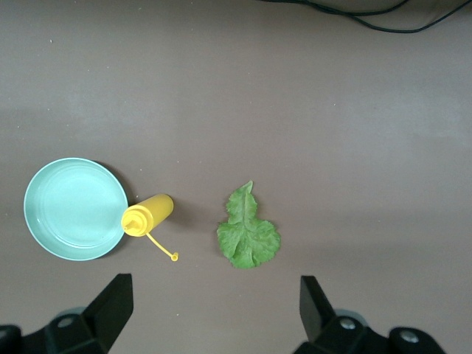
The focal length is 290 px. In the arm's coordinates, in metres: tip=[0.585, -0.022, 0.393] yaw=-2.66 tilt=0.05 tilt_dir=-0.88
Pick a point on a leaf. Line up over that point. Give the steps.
Leaf: pixel (248, 239)
Going straight down, the gripper lands at: (232, 195)
Offset right in the picture ≈ 0.029 m
Offset up in the picture ≈ -0.085 m
Picture right, in the arm's axes = (cos(yaw), sin(yaw)) = (cos(-2.66), sin(-2.66)) = (-0.886, -0.463)
Picture up, in the arm's axes = (-sin(yaw), cos(yaw)) = (0.463, -0.886)
Move = offset right × picture right + offset up × picture up = 0.029 × (-0.886, -0.463) + (-0.085) × (0.463, -0.886) = (-0.065, 0.062) m
New position = tip + move = (0.585, -0.022) + (-0.065, 0.062) = (0.520, 0.040) m
Length of the move = √((-0.065)² + 0.062²) = 0.090 m
Lined up before moving (within 0.02 m)? 0.090 ≥ 0.02, so no
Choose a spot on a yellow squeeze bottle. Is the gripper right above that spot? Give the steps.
Yellow squeeze bottle: pixel (144, 215)
Going straight down, the gripper lands at: (232, 195)
Offset right in the picture ≈ -0.125 m
Offset up in the picture ≈ -0.010 m
Picture right, in the arm's axes = (cos(yaw), sin(yaw)) = (cos(-2.66), sin(-2.66)) = (-0.886, -0.463)
Picture up, in the arm's axes = (-sin(yaw), cos(yaw)) = (0.463, -0.886)
Move = offset right × picture right + offset up × picture up = -0.125 × (-0.886, -0.463) + (-0.010) × (0.463, -0.886) = (0.106, 0.067) m
New position = tip + move = (0.585, -0.022) + (0.106, 0.067) = (0.691, 0.045) m
Length of the move = √(0.106² + 0.067²) = 0.125 m
Lined up (within 0.02 m)? 0.125 ≥ 0.02, so no
